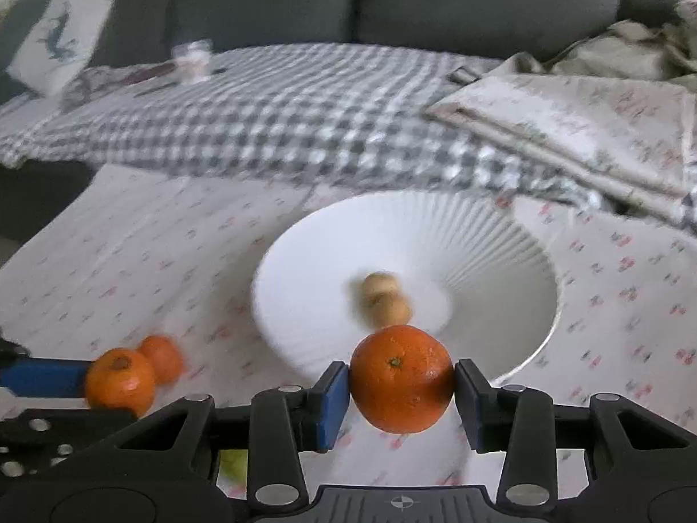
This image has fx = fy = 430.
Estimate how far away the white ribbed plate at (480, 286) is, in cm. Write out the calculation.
Real size ~ 21.3 cm
Edges: (254, 283), (558, 289)
Apparent size = sqrt((558 - 254)**2 + (289 - 283)**2) = 304 px
Distance from the camera = focal length * real size / apparent size = 430 * 21.3 / 304 = 30.1 cm
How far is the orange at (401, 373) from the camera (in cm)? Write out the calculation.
Real size ~ 3.6 cm
Edges: (401, 325), (401, 433)
Apparent size = 433 - 325 = 108 px
Distance from the camera = focal length * real size / apparent size = 430 * 3.6 / 108 = 14.3 cm
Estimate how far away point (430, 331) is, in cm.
30.3
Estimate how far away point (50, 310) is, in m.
0.32
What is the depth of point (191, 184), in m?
0.49
